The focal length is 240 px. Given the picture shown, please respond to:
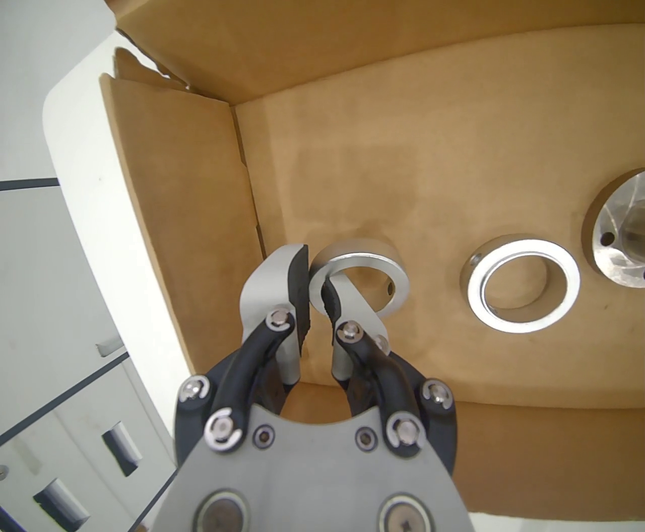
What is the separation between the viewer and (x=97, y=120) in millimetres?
181

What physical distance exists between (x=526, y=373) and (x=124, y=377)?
2.233 ft

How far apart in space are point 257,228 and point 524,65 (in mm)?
159

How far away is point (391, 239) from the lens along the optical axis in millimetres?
135

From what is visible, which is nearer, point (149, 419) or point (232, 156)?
point (232, 156)

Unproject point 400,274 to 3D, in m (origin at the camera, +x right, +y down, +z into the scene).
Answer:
(0.041, 0.003, 0.115)

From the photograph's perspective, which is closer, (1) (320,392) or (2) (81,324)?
(1) (320,392)

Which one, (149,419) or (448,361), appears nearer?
(448,361)

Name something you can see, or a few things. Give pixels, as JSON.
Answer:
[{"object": "metal ring", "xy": [398, 277]}, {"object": "flanged hub", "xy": [621, 252]}]

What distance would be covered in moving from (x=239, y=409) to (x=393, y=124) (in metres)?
0.137

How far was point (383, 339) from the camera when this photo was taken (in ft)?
0.296

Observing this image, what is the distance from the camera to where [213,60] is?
10.6 cm

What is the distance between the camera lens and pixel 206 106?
0.124 m

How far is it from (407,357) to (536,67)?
0.532 ft

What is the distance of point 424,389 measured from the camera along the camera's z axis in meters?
0.073

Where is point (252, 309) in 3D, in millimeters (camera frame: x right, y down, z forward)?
(-25, 16, 97)

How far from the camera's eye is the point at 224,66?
4.35 inches

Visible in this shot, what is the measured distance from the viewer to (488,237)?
0.120 metres
